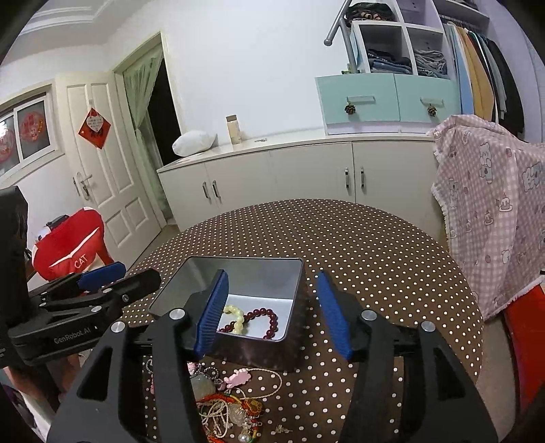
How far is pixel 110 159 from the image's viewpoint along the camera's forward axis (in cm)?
147.2

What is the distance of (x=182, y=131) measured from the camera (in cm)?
150.6

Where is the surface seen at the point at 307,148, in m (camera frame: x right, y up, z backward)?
(0.153, 0.325, -0.880)

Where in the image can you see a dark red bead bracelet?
[268, 322]

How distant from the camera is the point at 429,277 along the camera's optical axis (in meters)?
0.204

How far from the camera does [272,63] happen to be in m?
1.072

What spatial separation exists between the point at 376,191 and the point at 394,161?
0.553ft

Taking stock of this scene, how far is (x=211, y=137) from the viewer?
138.9cm

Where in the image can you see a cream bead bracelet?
(238, 317)

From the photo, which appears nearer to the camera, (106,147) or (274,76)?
(274,76)

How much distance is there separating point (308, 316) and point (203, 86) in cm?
162.7

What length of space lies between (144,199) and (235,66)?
162.2cm

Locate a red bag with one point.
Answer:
(68, 252)

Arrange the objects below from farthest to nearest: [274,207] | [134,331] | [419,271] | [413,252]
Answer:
[274,207] → [413,252] → [419,271] → [134,331]

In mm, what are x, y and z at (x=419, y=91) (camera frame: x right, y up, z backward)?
(677, 600, -644)

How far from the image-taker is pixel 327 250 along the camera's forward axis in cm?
30.8

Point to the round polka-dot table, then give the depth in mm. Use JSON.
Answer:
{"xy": [374, 245], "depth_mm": 290}

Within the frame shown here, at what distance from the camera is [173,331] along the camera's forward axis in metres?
0.063

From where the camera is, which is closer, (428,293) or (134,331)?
(134,331)

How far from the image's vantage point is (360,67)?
2.406 ft

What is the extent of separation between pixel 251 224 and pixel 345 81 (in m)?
0.797

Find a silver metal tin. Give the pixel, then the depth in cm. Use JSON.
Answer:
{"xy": [191, 280], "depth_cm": 24.1}
